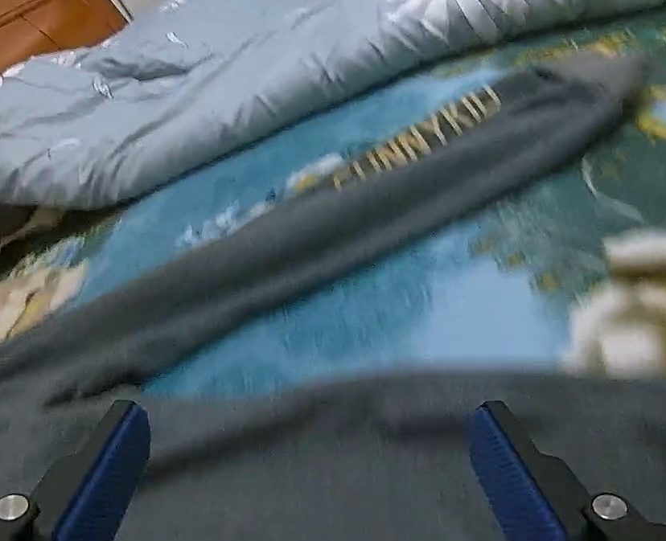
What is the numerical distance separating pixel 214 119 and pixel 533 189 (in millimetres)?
474

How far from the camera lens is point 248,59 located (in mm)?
750

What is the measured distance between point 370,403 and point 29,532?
17.5 cm

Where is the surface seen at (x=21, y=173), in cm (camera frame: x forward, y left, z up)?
(73.3, 54.7, 17.5)

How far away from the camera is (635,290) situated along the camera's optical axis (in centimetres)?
20.9

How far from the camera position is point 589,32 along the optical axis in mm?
431

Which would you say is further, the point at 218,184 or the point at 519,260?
the point at 218,184

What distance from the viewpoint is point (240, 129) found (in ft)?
2.046

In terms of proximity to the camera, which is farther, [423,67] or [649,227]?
[423,67]

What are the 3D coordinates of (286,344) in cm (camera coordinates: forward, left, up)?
(31.0, 2.9, -4.7)

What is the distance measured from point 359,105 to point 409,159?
0.241m

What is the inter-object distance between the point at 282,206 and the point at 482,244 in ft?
0.539

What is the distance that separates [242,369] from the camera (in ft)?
1.029

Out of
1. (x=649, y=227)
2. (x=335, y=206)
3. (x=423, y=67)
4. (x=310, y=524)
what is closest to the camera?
(x=310, y=524)

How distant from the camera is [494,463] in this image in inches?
3.82

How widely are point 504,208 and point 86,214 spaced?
786mm

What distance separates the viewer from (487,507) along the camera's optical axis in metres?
0.172

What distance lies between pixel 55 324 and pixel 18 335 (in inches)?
3.37

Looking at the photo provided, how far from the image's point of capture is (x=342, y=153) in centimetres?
48.4

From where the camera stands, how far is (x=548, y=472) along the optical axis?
8.2cm

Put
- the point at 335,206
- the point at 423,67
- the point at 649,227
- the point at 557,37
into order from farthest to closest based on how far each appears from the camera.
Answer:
the point at 423,67, the point at 557,37, the point at 335,206, the point at 649,227

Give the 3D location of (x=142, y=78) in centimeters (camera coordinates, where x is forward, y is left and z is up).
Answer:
(94.1, 40.1, 41.3)

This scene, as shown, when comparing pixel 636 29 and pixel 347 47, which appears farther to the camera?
pixel 347 47
